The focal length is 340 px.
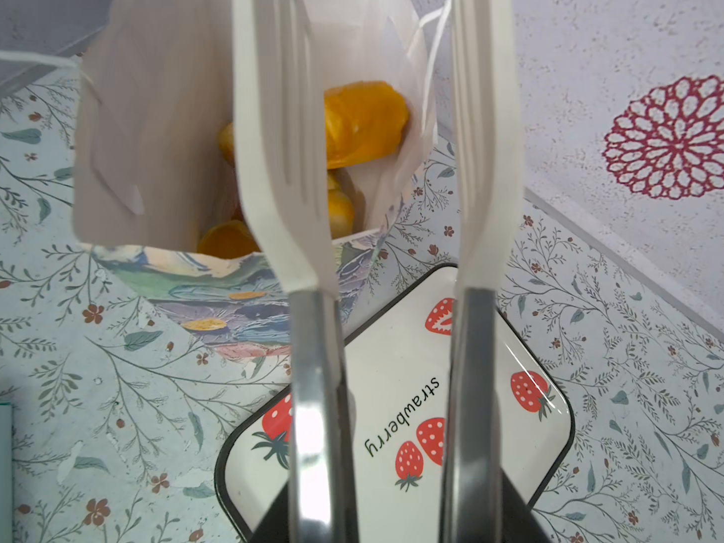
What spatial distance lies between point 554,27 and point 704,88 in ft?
0.60

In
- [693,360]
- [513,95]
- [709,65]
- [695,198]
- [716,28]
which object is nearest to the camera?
[513,95]

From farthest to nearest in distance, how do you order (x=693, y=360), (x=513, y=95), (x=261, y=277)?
(x=693, y=360)
(x=261, y=277)
(x=513, y=95)

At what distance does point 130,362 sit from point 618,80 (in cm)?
62.2

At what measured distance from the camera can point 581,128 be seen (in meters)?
0.45

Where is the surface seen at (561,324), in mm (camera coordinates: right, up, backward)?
(292, -72, -458)

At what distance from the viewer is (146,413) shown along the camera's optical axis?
341 mm

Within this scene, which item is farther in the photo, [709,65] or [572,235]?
[572,235]

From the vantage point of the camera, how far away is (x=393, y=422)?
37.1 cm

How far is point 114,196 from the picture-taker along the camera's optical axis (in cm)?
15.8

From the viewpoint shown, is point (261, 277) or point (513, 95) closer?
point (513, 95)

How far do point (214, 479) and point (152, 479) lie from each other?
0.185 feet

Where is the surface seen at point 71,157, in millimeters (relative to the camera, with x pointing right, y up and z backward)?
(-318, 119, -408)

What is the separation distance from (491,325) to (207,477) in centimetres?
36.0

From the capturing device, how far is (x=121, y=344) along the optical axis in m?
0.36

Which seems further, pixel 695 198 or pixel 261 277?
pixel 695 198

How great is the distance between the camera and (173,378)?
35.5 cm

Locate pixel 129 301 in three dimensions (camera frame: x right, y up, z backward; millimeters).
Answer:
(-233, -28, -371)

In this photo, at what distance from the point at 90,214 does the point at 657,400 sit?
65.2cm

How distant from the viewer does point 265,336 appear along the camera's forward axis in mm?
280

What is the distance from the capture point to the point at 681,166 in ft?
1.33

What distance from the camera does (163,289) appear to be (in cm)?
15.9

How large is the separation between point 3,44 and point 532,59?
655 millimetres
